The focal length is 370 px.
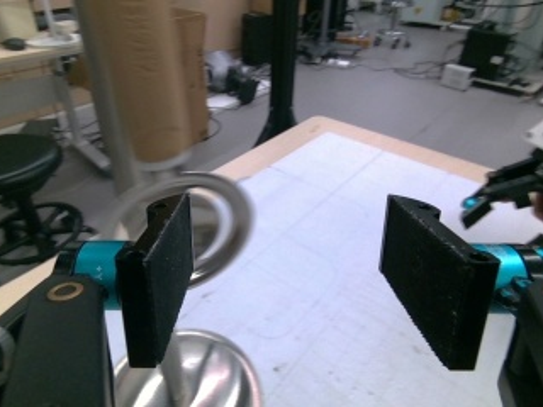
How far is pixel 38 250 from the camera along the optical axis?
1.277 metres

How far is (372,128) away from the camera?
2.416 meters

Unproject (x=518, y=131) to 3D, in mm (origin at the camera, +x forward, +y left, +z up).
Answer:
(2463, -1602, 470)

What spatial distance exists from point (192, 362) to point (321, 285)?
176mm

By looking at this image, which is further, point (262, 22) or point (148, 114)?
point (262, 22)

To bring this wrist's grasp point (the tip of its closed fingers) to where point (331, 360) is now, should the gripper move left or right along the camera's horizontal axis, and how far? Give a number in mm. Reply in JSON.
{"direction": "right", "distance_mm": 55}

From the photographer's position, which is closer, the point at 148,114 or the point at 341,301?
the point at 148,114

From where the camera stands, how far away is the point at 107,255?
77 mm

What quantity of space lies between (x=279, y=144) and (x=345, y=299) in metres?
0.406

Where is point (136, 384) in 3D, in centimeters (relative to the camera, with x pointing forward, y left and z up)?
(32.3, 12.1, -16.2)

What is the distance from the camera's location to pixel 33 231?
1.237 meters

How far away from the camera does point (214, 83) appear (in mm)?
2694

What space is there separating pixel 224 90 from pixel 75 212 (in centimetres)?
162.8

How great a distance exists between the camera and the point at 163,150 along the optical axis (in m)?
0.177

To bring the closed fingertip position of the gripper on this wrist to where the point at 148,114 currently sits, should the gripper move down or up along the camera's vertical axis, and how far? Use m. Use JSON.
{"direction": "up", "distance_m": 0.048}

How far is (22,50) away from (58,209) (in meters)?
0.615

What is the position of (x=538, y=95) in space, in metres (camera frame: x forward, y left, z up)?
(3.032, -2.131, 0.862)

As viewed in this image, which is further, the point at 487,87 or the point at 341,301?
the point at 487,87

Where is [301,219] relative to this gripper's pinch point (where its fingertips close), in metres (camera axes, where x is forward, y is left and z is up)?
(0.434, -0.039, -0.016)

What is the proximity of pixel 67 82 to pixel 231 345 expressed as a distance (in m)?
1.855

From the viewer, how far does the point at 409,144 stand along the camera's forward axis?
77.3 cm

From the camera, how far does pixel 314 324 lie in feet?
1.311

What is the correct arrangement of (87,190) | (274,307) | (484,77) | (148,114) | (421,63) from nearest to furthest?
(148,114), (274,307), (87,190), (484,77), (421,63)

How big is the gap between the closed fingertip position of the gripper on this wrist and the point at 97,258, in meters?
0.055

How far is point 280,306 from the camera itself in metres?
0.417

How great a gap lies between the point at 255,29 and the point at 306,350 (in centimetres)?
324.2

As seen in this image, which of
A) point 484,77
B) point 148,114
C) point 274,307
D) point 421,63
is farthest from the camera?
point 421,63
